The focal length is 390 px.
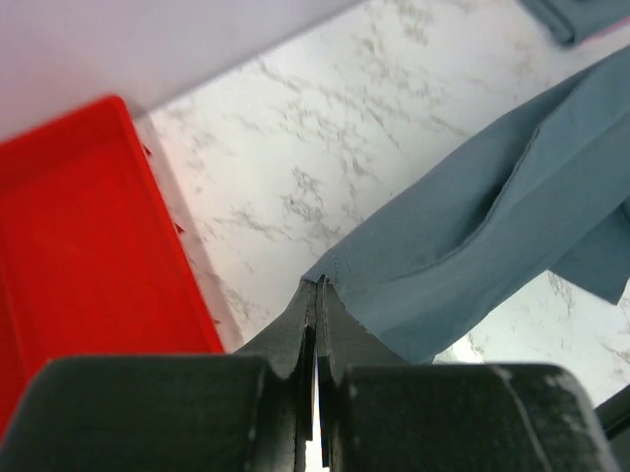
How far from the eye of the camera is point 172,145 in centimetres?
61.6

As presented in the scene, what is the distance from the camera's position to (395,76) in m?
0.629

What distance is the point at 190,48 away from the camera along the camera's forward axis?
58.2cm

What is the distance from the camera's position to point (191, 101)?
0.638m

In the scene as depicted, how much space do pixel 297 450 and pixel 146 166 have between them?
0.520 meters

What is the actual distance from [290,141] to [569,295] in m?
0.452

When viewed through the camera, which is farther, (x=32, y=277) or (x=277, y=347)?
(x=32, y=277)

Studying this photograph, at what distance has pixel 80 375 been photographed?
0.033 meters

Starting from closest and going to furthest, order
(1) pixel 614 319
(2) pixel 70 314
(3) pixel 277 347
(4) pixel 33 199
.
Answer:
(3) pixel 277 347, (1) pixel 614 319, (2) pixel 70 314, (4) pixel 33 199

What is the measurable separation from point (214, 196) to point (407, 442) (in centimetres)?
58.5

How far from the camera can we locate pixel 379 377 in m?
0.033

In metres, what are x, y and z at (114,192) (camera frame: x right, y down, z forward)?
(-0.318, -0.070, 0.591)

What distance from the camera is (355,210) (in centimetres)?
56.3

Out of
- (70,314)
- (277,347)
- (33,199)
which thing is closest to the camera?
(277,347)

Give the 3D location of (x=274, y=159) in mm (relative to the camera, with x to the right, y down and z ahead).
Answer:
(-72, -120, 596)

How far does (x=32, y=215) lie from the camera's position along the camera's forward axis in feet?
1.926

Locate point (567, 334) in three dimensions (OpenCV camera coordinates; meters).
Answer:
(0.320, 0.127, 0.494)

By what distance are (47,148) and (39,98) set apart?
7.8cm

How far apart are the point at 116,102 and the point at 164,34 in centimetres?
11.9

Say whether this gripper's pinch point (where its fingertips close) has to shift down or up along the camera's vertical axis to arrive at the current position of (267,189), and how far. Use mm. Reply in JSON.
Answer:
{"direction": "up", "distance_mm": 91}

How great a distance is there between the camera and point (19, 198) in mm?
598

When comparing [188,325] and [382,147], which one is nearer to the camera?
[188,325]

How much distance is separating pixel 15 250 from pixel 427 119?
2.160 ft

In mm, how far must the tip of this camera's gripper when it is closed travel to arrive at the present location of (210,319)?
348

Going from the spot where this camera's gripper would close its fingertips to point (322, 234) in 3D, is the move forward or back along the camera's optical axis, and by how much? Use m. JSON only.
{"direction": "forward", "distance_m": 0.406}

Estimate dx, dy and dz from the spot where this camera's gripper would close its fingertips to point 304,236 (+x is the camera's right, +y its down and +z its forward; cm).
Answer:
(-2.1, -2.0, 40.7)

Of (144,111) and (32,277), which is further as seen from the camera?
(144,111)
